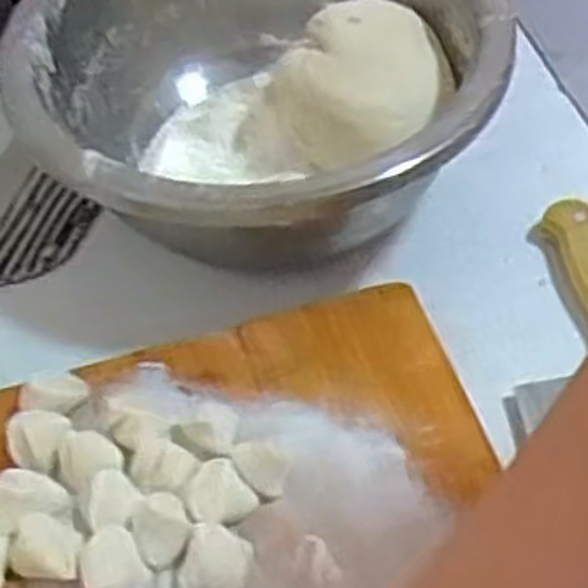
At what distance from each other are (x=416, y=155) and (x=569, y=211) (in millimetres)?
129

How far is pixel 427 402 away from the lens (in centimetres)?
51.3

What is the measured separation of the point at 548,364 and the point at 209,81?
0.30 metres

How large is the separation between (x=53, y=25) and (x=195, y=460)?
11.52 inches

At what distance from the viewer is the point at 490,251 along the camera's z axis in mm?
625

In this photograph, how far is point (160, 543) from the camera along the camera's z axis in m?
0.46

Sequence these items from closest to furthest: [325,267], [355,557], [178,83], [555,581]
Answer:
[555,581], [355,557], [325,267], [178,83]

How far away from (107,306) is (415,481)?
0.22 metres

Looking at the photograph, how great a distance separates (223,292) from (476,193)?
16.8 cm

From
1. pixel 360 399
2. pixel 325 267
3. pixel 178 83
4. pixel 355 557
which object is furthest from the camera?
pixel 178 83

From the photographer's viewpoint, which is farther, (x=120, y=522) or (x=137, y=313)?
(x=137, y=313)

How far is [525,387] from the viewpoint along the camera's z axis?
1.773ft

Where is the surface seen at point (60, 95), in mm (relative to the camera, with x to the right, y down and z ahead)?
(-140, -119, 651)

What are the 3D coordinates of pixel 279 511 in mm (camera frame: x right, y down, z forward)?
(-6, 97, 480)

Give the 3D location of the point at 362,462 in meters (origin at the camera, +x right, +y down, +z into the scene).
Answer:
(0.032, 0.078, 0.497)

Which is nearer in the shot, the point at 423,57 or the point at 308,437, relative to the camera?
the point at 308,437

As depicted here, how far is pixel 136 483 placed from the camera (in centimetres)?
48.5

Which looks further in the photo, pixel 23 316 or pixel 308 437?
pixel 23 316

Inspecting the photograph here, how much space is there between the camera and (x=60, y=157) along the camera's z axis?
1.733ft

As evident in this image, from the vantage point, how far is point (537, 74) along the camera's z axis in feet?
2.30

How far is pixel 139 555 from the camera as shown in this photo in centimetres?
46.3

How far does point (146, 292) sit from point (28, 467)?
154 millimetres

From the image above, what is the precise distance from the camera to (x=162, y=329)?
624mm
